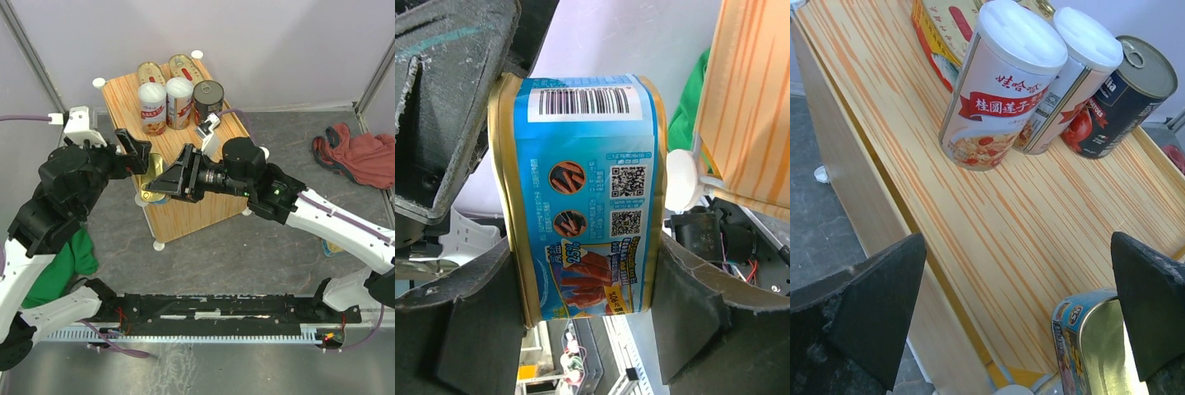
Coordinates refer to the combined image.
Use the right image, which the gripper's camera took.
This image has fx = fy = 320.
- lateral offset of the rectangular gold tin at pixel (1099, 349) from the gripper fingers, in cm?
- I'd say 3.4 centimetres to the right.
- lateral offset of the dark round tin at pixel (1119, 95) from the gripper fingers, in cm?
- 9.2 centimetres to the right, approximately.
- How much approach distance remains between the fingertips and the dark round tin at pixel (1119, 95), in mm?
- Roughly 171 millimetres.
